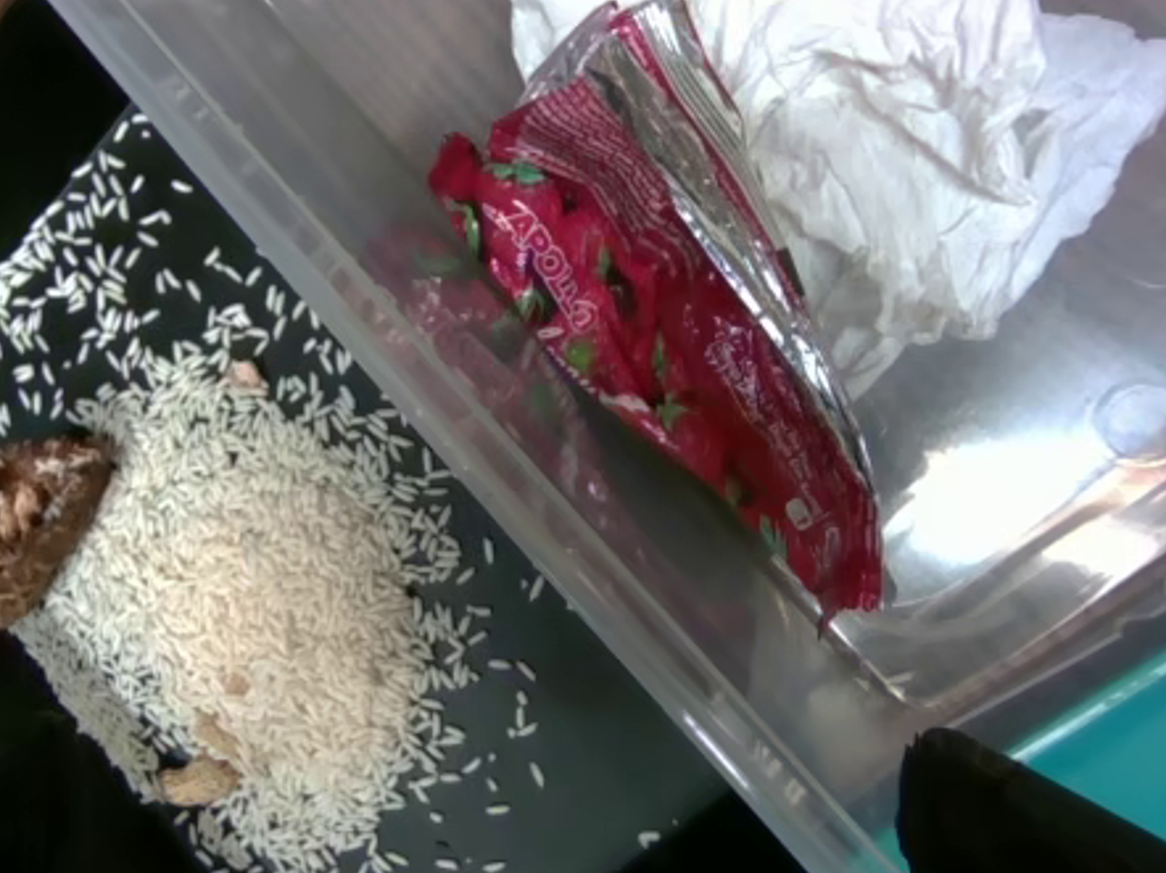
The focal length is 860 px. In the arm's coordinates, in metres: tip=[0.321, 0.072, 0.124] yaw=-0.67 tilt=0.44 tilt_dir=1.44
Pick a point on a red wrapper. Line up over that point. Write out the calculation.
Red wrapper: at (573, 209)
Going straight down, the gripper lands at: (610, 557)
Gap right in the image ≈ -0.006 m
Gap up in the image ≈ 0.080 m
Image right, in the arm's axes = (cos(yaw), sin(yaw)) = (cos(-0.67), sin(-0.67)) = (0.784, -0.621)
Image up, in the arm's axes = (-sin(yaw), cos(yaw)) = (0.621, 0.784)
Move = gap right × image right + gap up × image up = -0.006 × (0.784, -0.621) + 0.080 × (0.621, 0.784) = (0.045, 0.066) m
Target = tip + move = (0.321, 0.072) + (0.045, 0.066) = (0.366, 0.138) m
Length of the move = √(0.045² + 0.066²) = 0.080 m
Lined up before the move (within 0.02 m)? 0.080 ≥ 0.02, so no
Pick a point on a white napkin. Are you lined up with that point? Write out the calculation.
White napkin: at (948, 106)
Going straight down, the gripper lands at: (610, 557)
Gap right in the image ≈ 0.065 m
Gap up in the image ≈ 0.096 m
Image right, in the arm's axes = (cos(yaw), sin(yaw)) = (cos(-0.67), sin(-0.67)) = (0.784, -0.621)
Image up, in the arm's axes = (-sin(yaw), cos(yaw)) = (0.621, 0.784)
Move = gap right × image right + gap up × image up = 0.065 × (0.784, -0.621) + 0.096 × (0.621, 0.784) = (0.111, 0.035) m
Target = tip + move = (0.321, 0.072) + (0.111, 0.035) = (0.432, 0.107) m
Length of the move = √(0.111² + 0.035²) = 0.116 m
Lined up (within 0.02 m)? 0.116 ≥ 0.02, so no
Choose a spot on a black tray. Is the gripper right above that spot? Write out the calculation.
Black tray: at (32, 104)
Going straight down, the gripper lands at: (610, 557)
Gap right in the image ≈ -0.151 m
Gap up in the image ≈ 0.116 m
Image right, in the arm's axes = (cos(yaw), sin(yaw)) = (cos(-0.67), sin(-0.67)) = (0.784, -0.621)
Image up, in the arm's axes = (-sin(yaw), cos(yaw)) = (0.621, 0.784)
Move = gap right × image right + gap up × image up = -0.151 × (0.784, -0.621) + 0.116 × (0.621, 0.784) = (-0.046, 0.185) m
Target = tip + move = (0.321, 0.072) + (-0.046, 0.185) = (0.275, 0.257) m
Length of the move = √((-0.046)² + 0.185²) = 0.191 m
Lined up (within 0.02 m)? 0.191 ≥ 0.02, so no
